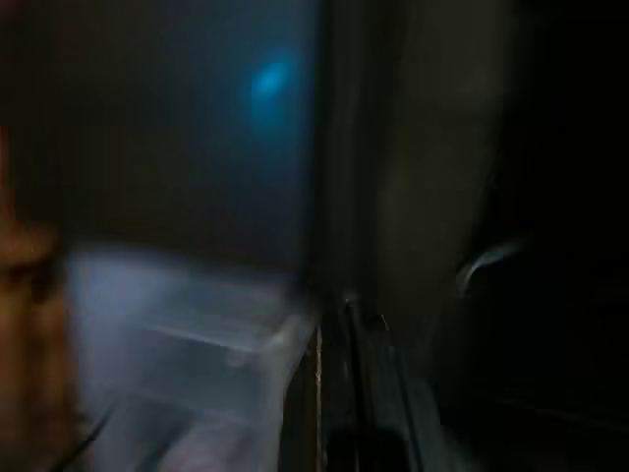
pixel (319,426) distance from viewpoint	67 mm
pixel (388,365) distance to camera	77 mm
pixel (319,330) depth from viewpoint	86 mm
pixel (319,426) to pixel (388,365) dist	18 mm
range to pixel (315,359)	79 mm
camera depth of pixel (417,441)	65 mm
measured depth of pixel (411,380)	75 mm
